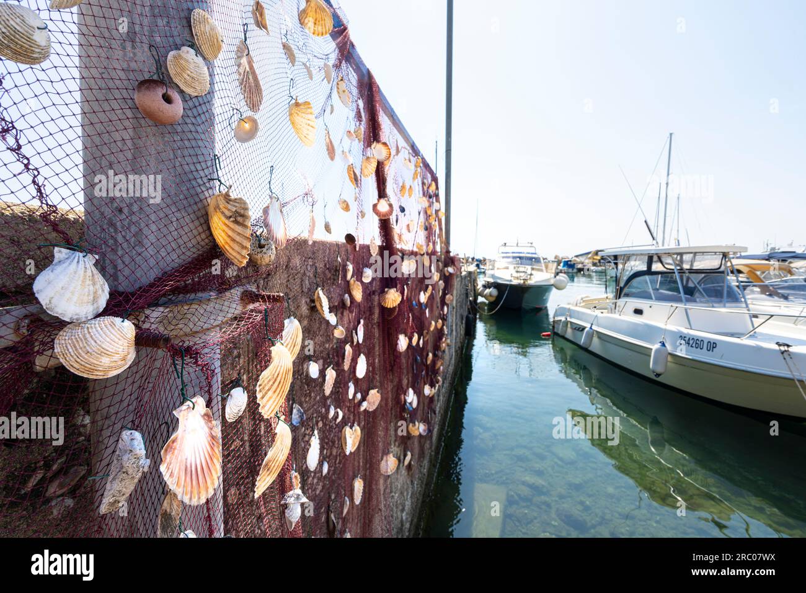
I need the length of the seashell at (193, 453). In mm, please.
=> That's around 120mm.
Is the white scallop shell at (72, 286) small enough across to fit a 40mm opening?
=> no
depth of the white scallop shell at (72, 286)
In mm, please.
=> The depth is 482mm.
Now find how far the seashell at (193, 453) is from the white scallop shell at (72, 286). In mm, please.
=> 218mm
